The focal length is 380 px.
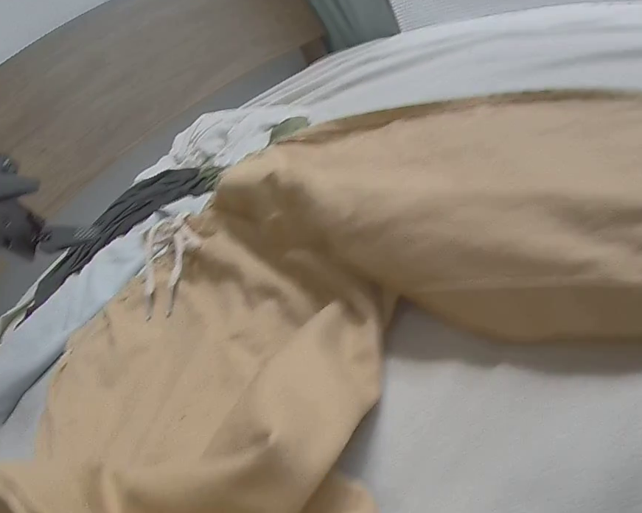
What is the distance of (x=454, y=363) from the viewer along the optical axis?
0.428 feet

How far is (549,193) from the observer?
0.123 metres

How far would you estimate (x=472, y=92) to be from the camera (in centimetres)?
37.4

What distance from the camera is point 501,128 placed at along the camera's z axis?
261mm

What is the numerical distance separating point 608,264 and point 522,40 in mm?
561

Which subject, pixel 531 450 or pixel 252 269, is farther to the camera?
pixel 252 269

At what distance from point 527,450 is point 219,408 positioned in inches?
5.61

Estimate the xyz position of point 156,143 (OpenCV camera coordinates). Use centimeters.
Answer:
(-45.4, -32.7, 108.0)

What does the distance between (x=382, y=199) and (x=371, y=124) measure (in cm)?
26.6

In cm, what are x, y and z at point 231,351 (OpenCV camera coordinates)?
(-4.9, 4.9, 20.5)

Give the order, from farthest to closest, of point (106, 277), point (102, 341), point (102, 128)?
1. point (102, 128)
2. point (106, 277)
3. point (102, 341)

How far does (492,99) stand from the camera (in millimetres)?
314

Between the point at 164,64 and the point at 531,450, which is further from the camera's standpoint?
the point at 164,64

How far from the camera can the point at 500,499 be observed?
8.3cm

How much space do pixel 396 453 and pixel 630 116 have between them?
0.271 metres

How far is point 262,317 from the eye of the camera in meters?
0.217

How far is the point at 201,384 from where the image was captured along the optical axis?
0.646ft

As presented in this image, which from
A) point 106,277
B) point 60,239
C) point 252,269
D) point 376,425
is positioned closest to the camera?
point 376,425

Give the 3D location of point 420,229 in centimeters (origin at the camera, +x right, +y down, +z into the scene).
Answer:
(3.6, -1.1, 14.3)

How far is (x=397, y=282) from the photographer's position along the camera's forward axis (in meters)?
0.149

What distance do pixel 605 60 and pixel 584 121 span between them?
0.185 meters

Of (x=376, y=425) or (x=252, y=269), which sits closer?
(x=376, y=425)
